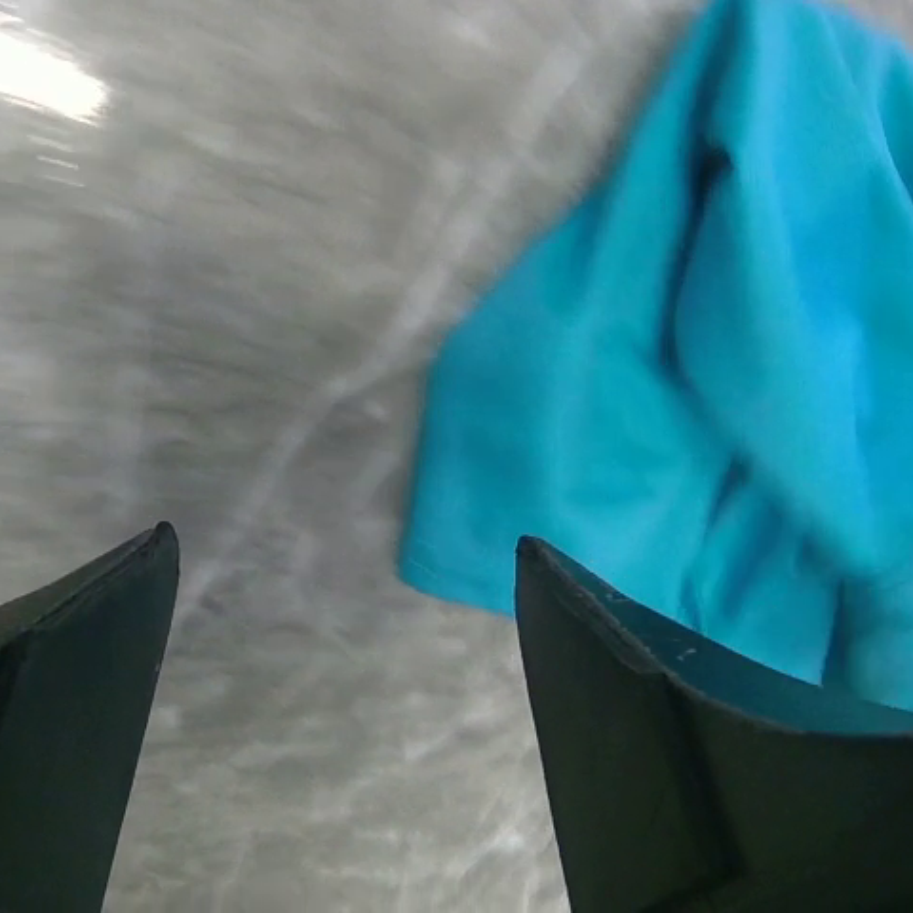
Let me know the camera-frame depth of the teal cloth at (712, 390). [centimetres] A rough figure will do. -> The depth is 24 cm.
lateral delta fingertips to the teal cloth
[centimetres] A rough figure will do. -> Roughly 12 cm right for the teal cloth.
